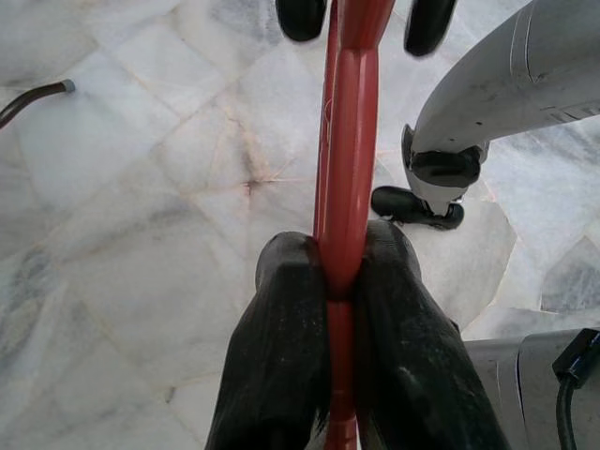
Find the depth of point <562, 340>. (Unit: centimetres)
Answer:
~23.3 cm
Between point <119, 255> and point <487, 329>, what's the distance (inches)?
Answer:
~30.3 in
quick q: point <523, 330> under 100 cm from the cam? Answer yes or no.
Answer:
Yes
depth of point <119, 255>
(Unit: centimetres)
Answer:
~81.6 cm
